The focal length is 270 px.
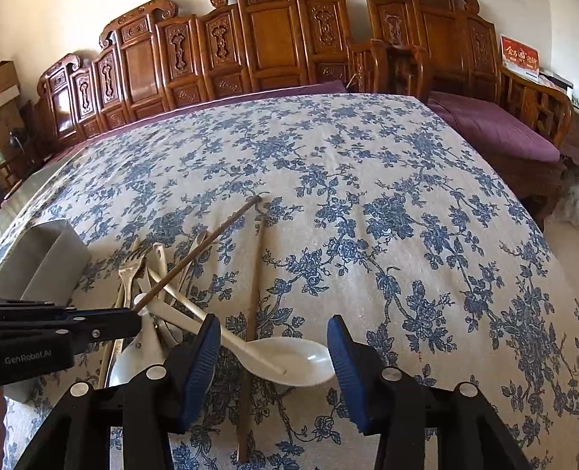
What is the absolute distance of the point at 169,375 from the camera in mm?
70

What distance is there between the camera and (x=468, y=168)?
0.990ft

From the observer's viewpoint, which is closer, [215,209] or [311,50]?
[215,209]

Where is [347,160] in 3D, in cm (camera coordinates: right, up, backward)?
(7.4, 9.6, -33.0)

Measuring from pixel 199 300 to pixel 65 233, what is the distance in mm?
176

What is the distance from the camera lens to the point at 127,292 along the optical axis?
20.0 cm

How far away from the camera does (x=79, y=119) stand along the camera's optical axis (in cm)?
120.9

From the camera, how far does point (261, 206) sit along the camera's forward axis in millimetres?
277

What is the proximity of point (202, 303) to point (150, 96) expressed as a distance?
1411 mm

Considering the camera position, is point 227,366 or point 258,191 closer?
point 227,366

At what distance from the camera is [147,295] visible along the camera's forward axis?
17.8 centimetres

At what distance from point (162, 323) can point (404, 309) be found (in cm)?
17.5

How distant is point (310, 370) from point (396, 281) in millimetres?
96

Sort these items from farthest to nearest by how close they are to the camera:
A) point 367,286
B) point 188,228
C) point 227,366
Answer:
point 188,228
point 367,286
point 227,366

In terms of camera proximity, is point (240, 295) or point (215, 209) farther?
point (215, 209)

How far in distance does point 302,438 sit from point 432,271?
0.511ft

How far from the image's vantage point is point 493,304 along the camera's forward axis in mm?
163

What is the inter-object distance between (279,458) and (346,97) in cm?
63.8

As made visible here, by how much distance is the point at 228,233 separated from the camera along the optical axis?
0.25m

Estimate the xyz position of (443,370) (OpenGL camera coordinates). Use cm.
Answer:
(10.1, -8.4, -13.6)

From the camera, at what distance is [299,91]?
1020 millimetres

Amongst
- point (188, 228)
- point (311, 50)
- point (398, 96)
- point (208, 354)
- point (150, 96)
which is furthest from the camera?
point (150, 96)

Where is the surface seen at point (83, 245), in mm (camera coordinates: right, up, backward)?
(-236, -8, -244)
